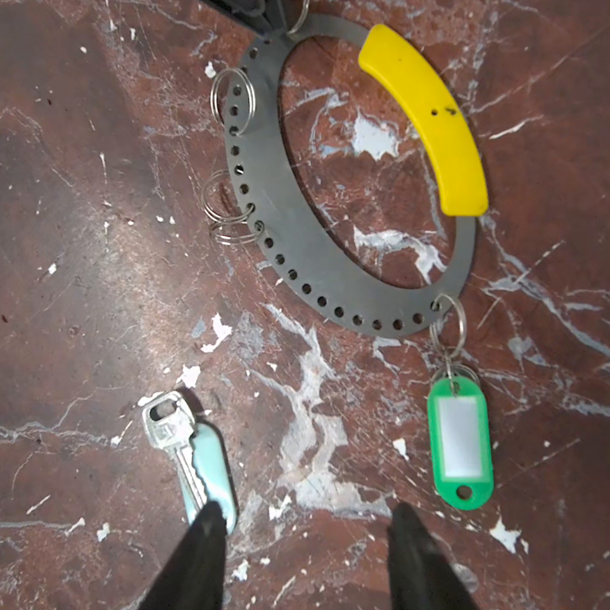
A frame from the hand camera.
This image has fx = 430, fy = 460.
[request] Sweeping your eyes across the image from left to right, which do you reach first, the silver key seen at <166, 412> or the green tag seen at <462, 462>?
[reply] The silver key.
[request] Suppose each object is pasted where the other one was. Is the silver key seen at <166, 412> now to the left or right of the yellow segment?
[reply] Right.
[request] To lose sight of the green tag seen at <462, 462> as quickly as possible by panning, which way should the camera go, right or left?
[reply] Left.
[request] Were the photo printed and hung upside down on a wall, which of the silver key seen at <166, 412> or the yellow segment would be seen nearer the ceiling?
[reply] The silver key.
